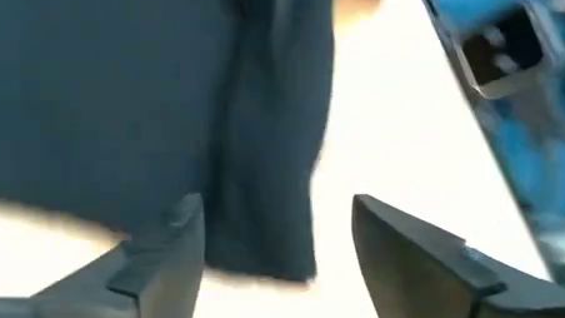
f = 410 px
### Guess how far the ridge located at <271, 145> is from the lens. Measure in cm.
16.7cm

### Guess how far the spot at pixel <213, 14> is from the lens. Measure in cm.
17.8cm

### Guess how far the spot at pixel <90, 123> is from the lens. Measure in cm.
13.6cm

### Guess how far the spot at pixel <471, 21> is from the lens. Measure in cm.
26.9cm

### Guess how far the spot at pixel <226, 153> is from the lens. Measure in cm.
16.2cm

